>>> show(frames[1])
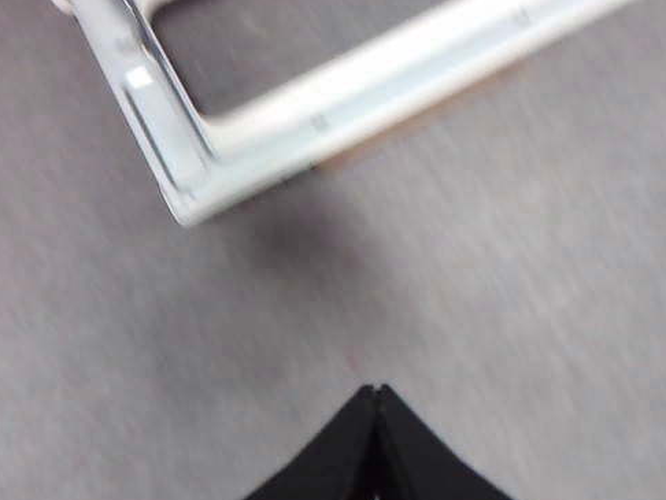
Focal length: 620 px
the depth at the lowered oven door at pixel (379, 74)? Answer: 331 millimeters
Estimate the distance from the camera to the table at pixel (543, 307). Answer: 326 millimeters
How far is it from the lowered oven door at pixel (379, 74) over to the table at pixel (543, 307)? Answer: 151 millimeters
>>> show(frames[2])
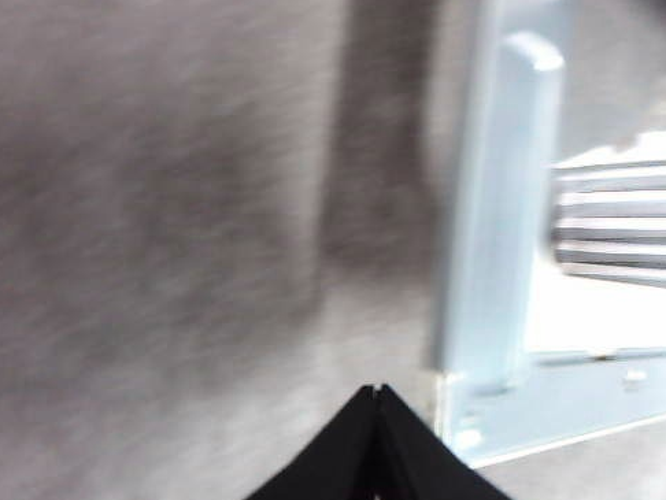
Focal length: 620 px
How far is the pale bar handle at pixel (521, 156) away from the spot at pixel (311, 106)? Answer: 52 millimeters
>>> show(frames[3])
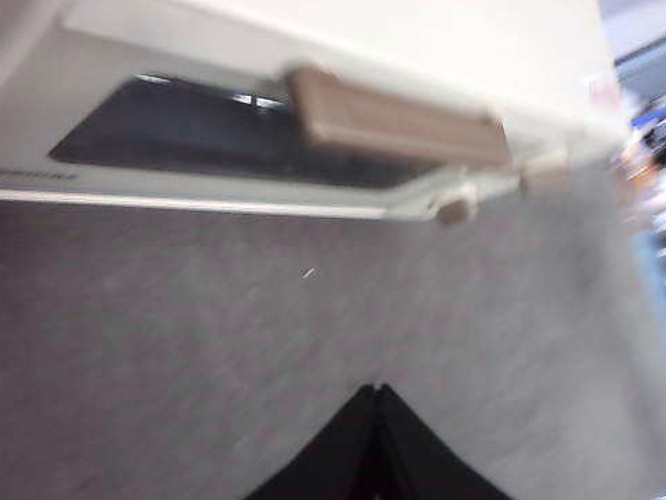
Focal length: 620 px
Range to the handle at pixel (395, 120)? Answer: 250 millimeters
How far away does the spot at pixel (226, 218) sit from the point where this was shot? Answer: 419 millimeters
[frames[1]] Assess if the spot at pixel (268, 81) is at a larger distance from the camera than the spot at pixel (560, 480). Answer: Yes
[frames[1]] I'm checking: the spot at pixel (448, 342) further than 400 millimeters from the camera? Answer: No
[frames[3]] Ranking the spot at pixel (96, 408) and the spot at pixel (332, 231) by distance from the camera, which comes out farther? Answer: The spot at pixel (332, 231)
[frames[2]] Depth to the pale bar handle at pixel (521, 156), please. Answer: 138 millimeters
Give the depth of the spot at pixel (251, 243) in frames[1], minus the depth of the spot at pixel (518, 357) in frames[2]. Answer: 223 millimeters
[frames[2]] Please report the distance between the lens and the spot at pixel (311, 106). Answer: 154 millimeters
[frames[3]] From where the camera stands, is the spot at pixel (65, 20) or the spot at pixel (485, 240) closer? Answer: The spot at pixel (65, 20)
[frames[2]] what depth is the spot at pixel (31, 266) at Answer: 116 millimeters
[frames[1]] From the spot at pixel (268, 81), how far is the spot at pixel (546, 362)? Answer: 234 millimeters
